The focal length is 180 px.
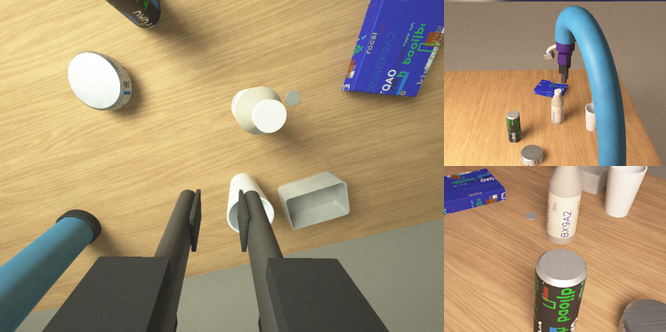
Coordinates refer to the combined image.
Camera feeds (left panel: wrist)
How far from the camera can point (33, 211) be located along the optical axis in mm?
403

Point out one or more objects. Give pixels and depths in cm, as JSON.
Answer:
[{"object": "tray", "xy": [315, 200], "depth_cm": 39.2}, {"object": "can", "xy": [99, 80], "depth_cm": 27.1}, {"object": "coin", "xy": [293, 98], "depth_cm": 31.3}, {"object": "box", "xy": [395, 47], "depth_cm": 26.2}, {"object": "bottle", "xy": [263, 112], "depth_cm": 16.4}, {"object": "cup", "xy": [246, 185], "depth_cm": 30.4}]

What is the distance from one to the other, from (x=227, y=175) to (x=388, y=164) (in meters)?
0.328

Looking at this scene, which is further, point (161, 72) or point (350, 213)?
point (350, 213)

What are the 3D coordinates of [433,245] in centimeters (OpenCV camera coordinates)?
(161.0, 61.1, 135.3)

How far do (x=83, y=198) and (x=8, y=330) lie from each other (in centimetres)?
21.8

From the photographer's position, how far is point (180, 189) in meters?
0.383

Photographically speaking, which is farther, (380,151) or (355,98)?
(380,151)

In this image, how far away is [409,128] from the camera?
336mm

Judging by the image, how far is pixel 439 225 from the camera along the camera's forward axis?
4.204 ft

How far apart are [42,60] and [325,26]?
0.459 m

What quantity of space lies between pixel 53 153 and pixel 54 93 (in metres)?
0.117

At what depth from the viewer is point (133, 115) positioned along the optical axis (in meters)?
0.325

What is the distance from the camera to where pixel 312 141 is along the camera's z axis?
34.4cm

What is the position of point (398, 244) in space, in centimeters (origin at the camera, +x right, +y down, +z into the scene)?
(134.2, 60.4, 135.0)

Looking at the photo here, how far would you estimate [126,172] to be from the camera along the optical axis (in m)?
0.367

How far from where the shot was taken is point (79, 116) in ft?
1.067

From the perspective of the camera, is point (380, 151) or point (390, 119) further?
point (380, 151)
